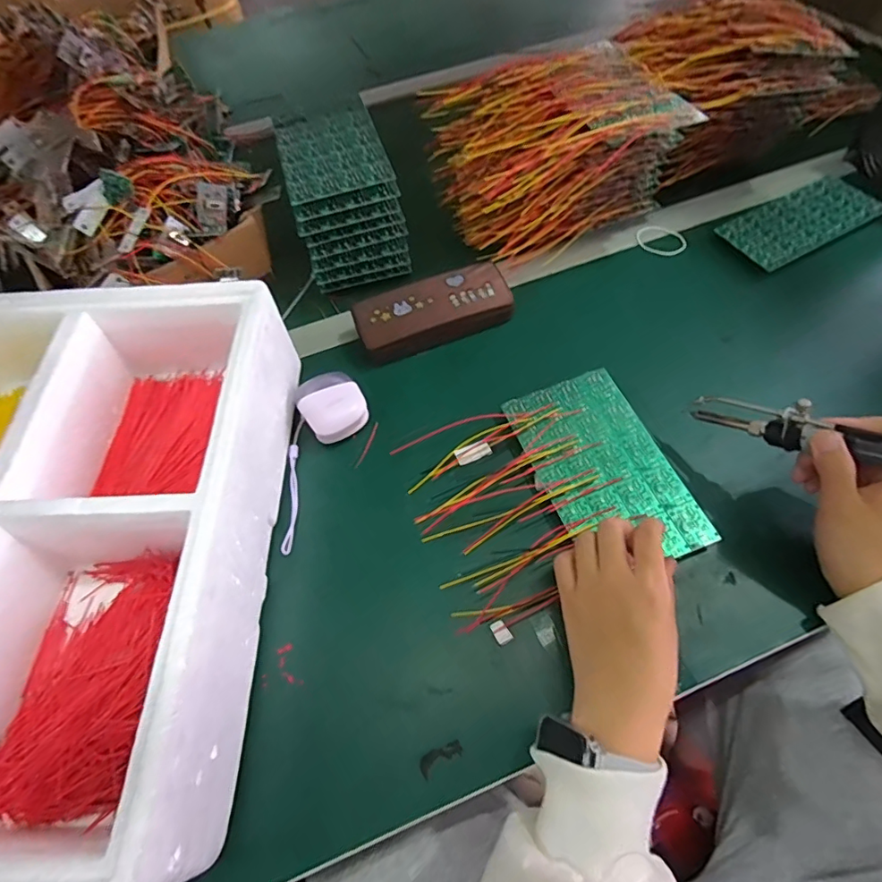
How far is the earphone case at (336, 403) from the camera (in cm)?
45.7
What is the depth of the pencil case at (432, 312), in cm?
50.0
